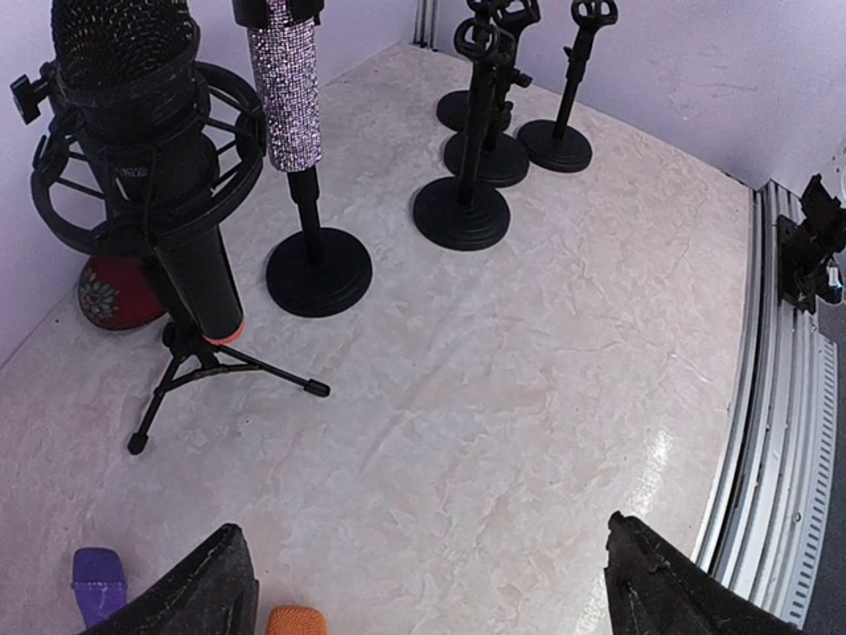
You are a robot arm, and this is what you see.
Operator: how far forward along the tool axis is the short tripod at 183,338 relative to the finger tips
Robot: ~23.6cm
Operator: Say whether the black microphone at 127,76 is less than 9.2cm from the pincer tips.
Robot: No
Operator: Could you tell me how far to the left or right the short tripod at 183,338 is from the fingers?
Robot: 19.2cm left
